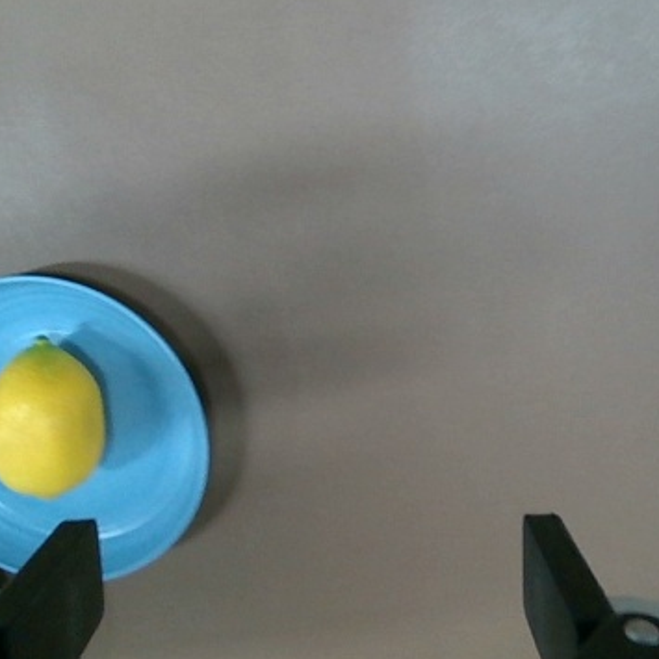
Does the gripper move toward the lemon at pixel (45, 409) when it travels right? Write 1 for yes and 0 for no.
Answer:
0
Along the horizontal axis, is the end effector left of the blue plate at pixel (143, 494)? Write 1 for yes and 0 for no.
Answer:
0
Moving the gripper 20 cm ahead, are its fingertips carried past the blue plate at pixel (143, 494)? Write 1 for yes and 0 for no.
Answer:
0
